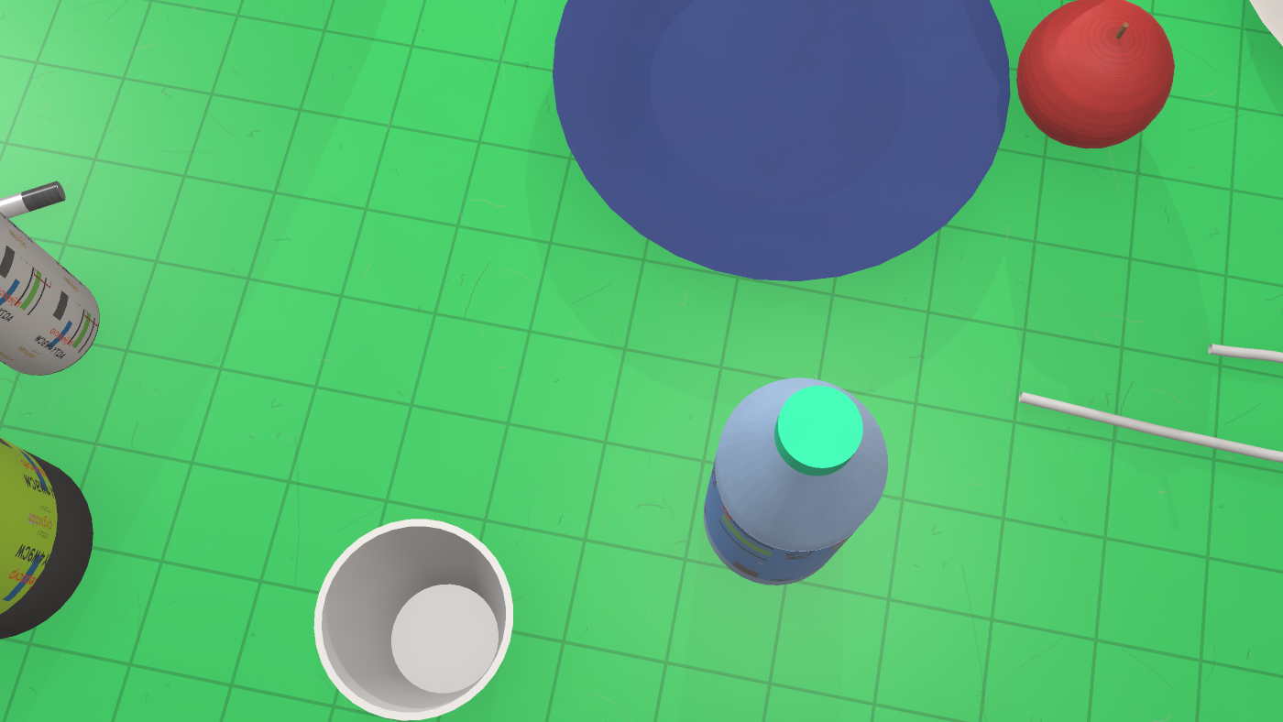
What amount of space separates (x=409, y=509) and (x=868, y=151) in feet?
0.967

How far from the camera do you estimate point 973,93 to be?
667mm

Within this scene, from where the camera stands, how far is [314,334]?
644mm

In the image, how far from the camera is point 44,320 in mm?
592

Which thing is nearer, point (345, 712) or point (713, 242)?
point (345, 712)

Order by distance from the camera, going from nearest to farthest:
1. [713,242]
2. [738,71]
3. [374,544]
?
[374,544]
[713,242]
[738,71]

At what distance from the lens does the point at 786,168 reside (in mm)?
668

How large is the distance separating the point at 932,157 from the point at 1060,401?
0.139 meters

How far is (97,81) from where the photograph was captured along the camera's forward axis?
0.687 m

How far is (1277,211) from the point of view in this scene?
26.19 inches

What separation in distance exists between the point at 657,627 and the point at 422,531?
0.131 m

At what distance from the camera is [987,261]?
25.86 inches

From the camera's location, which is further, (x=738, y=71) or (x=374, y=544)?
(x=738, y=71)

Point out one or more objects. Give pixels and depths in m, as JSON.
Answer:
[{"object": "cup", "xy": [413, 619], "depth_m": 0.599}]

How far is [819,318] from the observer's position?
25.49 inches

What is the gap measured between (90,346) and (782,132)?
36.4cm

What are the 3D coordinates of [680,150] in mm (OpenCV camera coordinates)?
(20, -109, 670)

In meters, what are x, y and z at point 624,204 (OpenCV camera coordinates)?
(-0.008, -0.077, 0.643)
